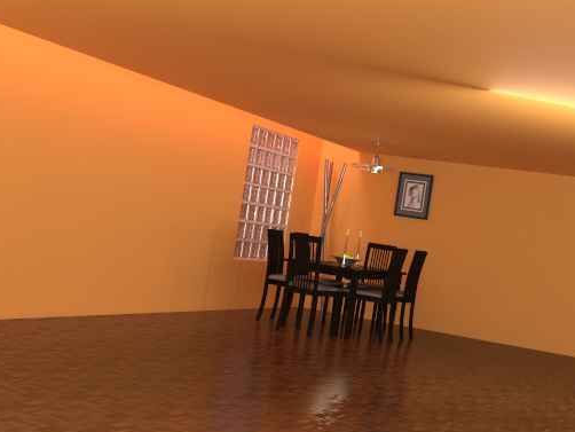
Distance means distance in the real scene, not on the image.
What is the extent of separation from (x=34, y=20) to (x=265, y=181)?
4.67 m

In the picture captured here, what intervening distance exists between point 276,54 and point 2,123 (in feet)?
6.72

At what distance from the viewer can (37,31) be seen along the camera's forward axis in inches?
222

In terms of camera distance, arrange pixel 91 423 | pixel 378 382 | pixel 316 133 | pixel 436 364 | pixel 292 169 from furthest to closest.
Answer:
1. pixel 292 169
2. pixel 316 133
3. pixel 436 364
4. pixel 378 382
5. pixel 91 423

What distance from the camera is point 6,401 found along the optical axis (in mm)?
4109

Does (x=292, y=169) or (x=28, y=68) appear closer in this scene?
(x=28, y=68)

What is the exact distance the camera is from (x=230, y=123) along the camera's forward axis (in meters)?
8.95

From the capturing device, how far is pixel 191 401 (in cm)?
466

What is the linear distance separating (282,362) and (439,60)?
2.48 metres

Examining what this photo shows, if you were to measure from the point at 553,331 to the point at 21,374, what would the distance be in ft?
20.6

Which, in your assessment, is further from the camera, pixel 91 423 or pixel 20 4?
pixel 20 4

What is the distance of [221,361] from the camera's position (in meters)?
6.05

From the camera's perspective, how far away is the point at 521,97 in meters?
5.39

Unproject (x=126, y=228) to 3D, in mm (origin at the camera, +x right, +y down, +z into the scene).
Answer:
(-1209, 97, 7682)

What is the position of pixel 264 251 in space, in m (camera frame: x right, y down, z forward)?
(-0.23, 0.35, 9.94)

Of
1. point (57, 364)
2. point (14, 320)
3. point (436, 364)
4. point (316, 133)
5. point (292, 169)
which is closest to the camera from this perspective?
point (57, 364)

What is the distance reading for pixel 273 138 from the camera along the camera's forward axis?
9783 millimetres

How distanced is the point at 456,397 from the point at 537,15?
3025 mm

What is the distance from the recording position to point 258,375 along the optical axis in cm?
572

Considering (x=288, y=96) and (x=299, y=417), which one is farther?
(x=288, y=96)

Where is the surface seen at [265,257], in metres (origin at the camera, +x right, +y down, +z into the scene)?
(-0.22, 0.41, 9.97)

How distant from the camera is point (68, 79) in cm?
684

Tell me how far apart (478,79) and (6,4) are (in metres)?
2.31
